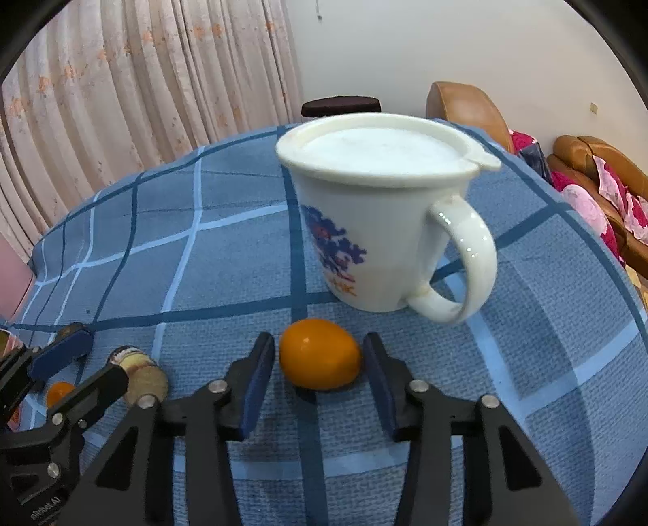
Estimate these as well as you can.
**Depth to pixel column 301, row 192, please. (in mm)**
103 millimetres

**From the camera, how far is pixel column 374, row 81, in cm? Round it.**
165 centimetres

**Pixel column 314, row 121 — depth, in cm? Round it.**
12 centimetres

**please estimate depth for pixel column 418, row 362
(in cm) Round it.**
12 centimetres

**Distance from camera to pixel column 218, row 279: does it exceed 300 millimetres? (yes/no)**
no

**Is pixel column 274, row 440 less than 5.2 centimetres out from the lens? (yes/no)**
no

